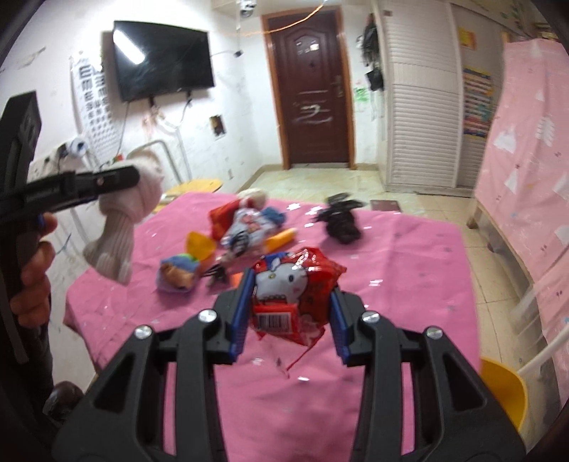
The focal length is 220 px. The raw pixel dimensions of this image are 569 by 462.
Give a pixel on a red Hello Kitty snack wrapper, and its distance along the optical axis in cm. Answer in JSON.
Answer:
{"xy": [292, 283], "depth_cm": 10.1}

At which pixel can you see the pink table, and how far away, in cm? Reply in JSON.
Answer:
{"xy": [409, 255], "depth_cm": 24.3}

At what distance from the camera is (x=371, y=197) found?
1.922 metres

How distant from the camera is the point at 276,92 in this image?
2.214 meters

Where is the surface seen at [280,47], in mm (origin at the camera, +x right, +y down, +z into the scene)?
(-93, -2047, 1933)

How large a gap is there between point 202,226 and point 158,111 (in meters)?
1.221

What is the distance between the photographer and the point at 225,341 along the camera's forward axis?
6.7 centimetres

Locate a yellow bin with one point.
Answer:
(502, 391)

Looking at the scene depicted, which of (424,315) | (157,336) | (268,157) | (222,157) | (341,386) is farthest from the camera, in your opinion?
(268,157)

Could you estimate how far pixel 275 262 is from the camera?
11.3 centimetres

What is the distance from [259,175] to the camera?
2713 mm

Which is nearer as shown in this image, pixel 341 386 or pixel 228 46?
pixel 341 386

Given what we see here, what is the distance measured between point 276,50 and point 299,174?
157.5 cm

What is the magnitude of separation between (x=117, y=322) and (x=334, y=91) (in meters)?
2.640

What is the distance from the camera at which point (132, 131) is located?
0.918 meters

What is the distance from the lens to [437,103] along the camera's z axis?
1.350m

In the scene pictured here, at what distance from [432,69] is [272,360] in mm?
2148

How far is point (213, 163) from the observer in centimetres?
177.6

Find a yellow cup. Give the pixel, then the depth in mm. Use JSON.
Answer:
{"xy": [198, 243], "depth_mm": 276}

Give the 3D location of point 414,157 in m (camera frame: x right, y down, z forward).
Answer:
(1.152, -0.607, 1.708)

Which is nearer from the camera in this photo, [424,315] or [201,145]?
[424,315]
